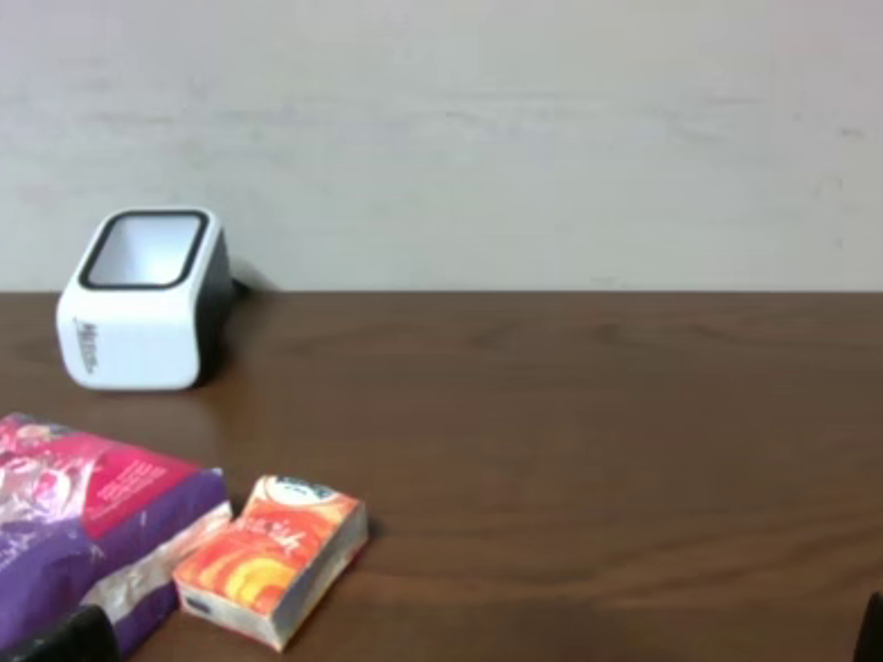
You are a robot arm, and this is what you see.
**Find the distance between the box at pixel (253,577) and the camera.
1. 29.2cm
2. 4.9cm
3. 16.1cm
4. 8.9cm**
1.

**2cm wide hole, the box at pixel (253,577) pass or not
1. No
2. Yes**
1.

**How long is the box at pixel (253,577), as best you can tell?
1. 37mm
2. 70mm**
2.

